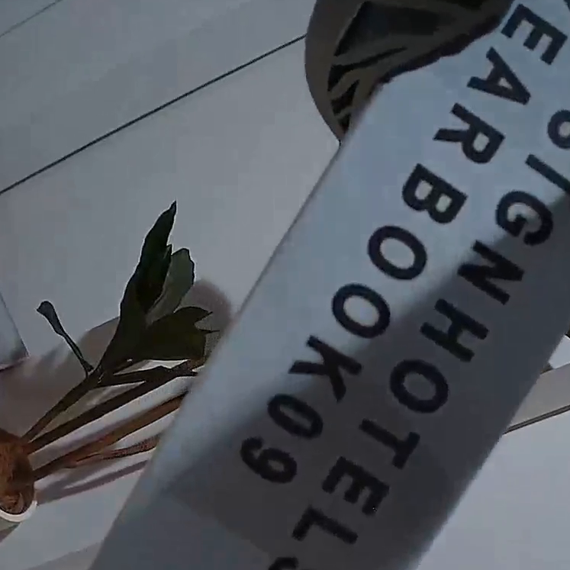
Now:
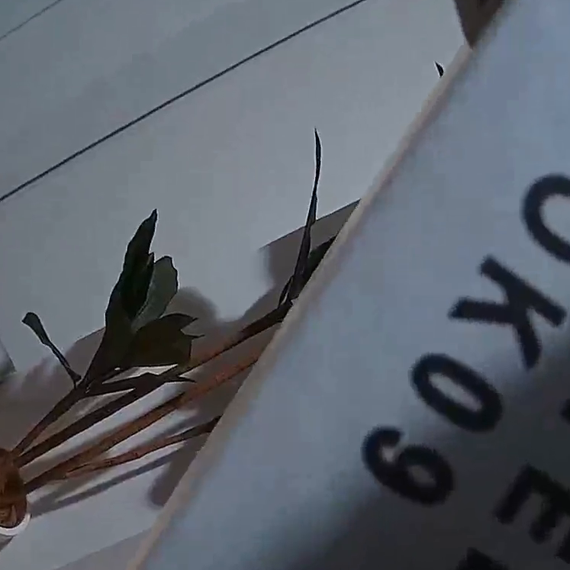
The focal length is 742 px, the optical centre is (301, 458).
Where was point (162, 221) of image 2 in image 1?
[180, 214]
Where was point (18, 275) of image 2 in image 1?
[35, 259]
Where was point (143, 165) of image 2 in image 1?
[163, 153]
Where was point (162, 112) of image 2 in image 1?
[185, 101]
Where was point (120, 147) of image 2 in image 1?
[140, 135]
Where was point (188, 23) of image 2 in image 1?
[214, 12]
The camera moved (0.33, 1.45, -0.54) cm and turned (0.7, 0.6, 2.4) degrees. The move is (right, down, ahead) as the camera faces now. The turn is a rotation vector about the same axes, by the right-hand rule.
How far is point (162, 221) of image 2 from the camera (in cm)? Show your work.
In image 1: (180, 214)
Lens distortion: small
With the camera's turn undone = (180, 214) rotated by (-0.7, -0.6, -2.4) degrees = (163, 229)
Disparity in y = 229 - 221 = 8 px, too small to triangulate
Estimated depth ~ 194.0 cm
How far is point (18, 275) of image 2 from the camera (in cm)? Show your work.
In image 1: (35, 259)
Lens distortion: too large to triangulate
Estimated depth ~ 206.9 cm
